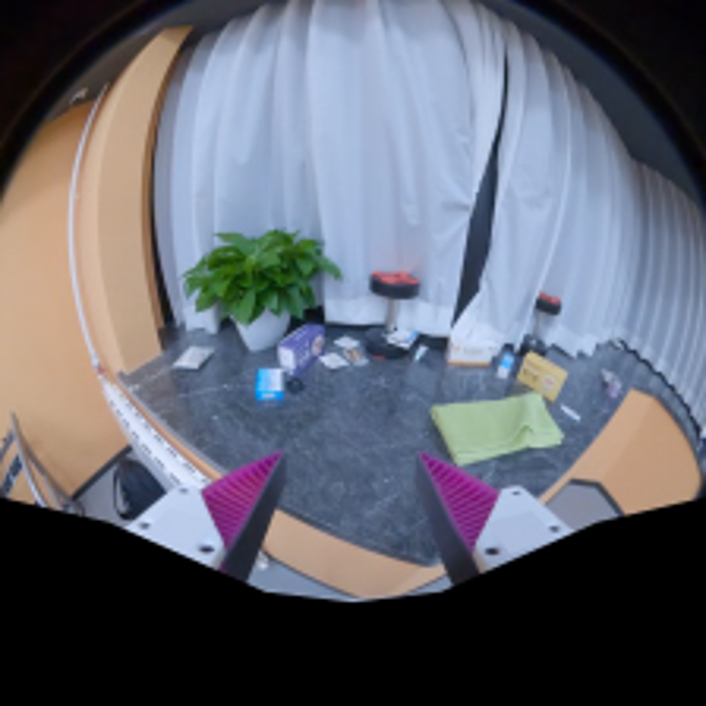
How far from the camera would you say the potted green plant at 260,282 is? I'd estimate 70.8 centimetres.
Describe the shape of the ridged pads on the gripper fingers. Roughly triangular
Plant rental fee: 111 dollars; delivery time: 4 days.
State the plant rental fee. The plant rental fee is 111 dollars.
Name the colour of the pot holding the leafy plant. The pot is white.
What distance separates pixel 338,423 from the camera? Close to 65.4 centimetres.
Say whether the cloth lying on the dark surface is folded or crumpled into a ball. The cloth is folded and lying flat.
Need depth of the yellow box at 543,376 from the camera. About 75.6 centimetres from the camera.
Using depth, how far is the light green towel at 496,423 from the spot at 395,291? That's roughly 47.9 centimetres.
